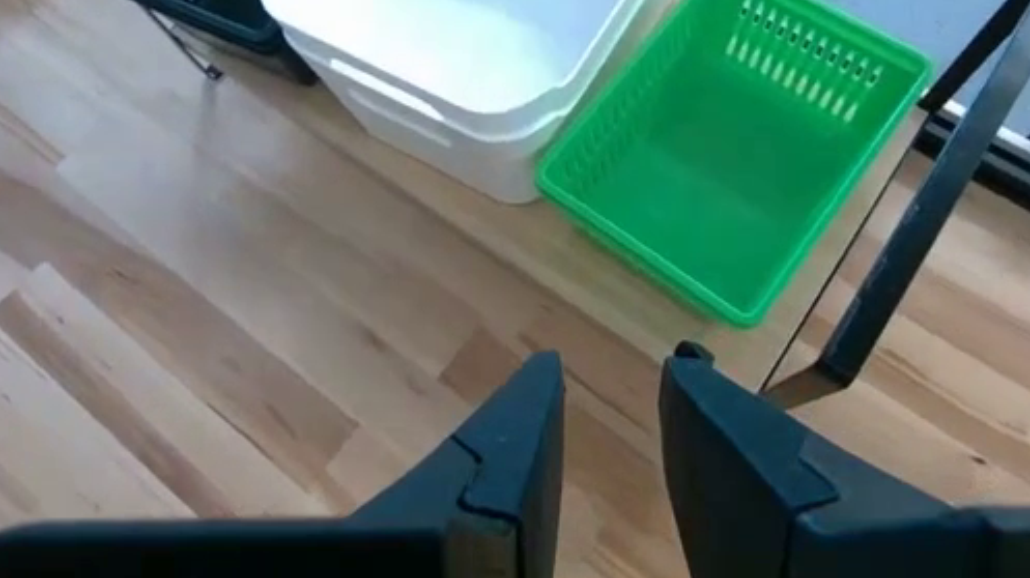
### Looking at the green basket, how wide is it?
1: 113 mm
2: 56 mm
1

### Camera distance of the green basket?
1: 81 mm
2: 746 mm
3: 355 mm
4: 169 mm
3

